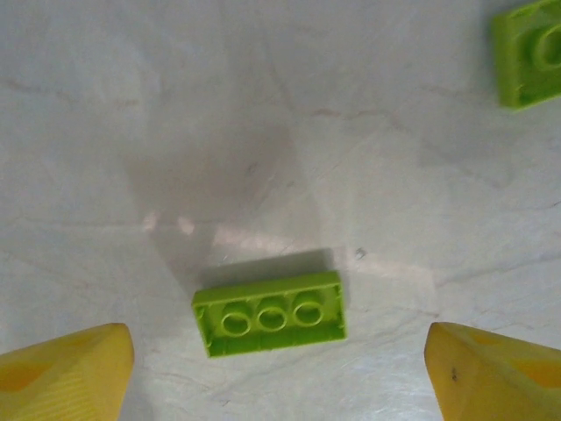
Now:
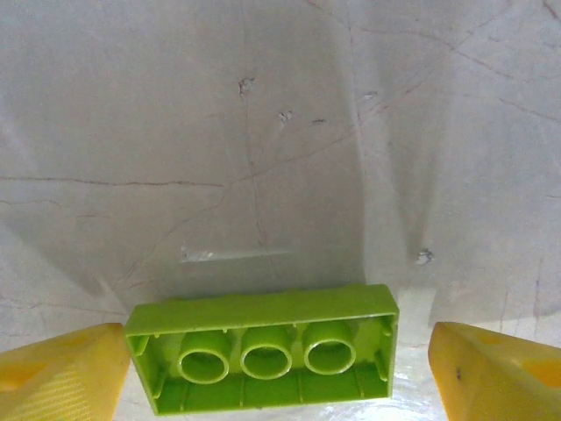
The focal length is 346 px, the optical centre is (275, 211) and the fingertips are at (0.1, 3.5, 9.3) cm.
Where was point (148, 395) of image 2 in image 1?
[205, 344]
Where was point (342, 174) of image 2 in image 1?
[306, 211]
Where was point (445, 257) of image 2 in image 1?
[372, 254]
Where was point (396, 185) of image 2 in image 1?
[337, 216]
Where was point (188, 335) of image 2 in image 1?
[227, 305]
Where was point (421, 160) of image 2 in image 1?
[349, 201]
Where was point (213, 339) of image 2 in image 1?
[240, 307]
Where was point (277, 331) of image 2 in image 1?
[277, 301]
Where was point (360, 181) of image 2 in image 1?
[316, 215]
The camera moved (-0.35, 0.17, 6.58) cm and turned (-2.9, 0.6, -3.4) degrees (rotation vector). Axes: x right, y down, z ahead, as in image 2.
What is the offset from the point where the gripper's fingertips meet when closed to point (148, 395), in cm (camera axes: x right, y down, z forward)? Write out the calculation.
In image 1: (205, 344)
Lens distortion: small
With the camera's turn undone = (205, 344) rotated by (2.9, -0.6, 3.4) degrees = (195, 320)
Shift in y = 320 - 395 = -75 px
Pixels from centre = 320 - 211 = 109 px
Depth = (focal length * move down - pixels from centre * move ahead) / shift = (346 * 0.17 - 109 * 6.58) / (-75) = (58.82 - 717.22) / (-75) = -658.4 / (-75) = 8.8 cm
Right of the camera = (x - centre x) * depth / focal length = (148 - 275) * 8.8 / 346 = -3.2 cm
Down from the camera = (y - centre y) * depth / focal length = (395 - 211) * 8.8 / 346 = 4.7 cm
Offset = (right, down, depth) - fingertips = (-3.2, 4.7, 8.8) - (0.1, 3.5, 9.3) = (-3.3, 1.2, -0.5) cm
Would the fingertips close on that exact spot? maybe
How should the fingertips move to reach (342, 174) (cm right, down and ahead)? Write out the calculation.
In image 1: (306, 211)
Lens distortion: small
With the camera's turn undone = (306, 211) rotated by (2.9, -0.6, 3.4) degrees = (303, 195)
Shift in x = 303 - 342 = -39 px
Pixels from centre = 303 - 275 = 28 px
Depth = (focal length * move right - pixels from centre * move ahead) / shift = (346 * (-0.35) - 28 * 6.58) / (-39) = (-121.1 - 184.24) / (-39) = -305.34 / (-39) = 7.8 cm
Right of the camera = (x - centre x) * depth / focal length = (342 - 275) * 7.8 / 346 = 1.5 cm
Down from the camera = (y - centre y) * depth / focal length = (174 - 211) * 7.8 / 346 = -0.8 cm
Offset = (right, down, depth) - fingertips = (1.5, -0.8, 7.8) - (0.1, 3.5, 9.3) = (1.4, -4.3, -1.5) cm
Would the fingertips close on that exact spot? no
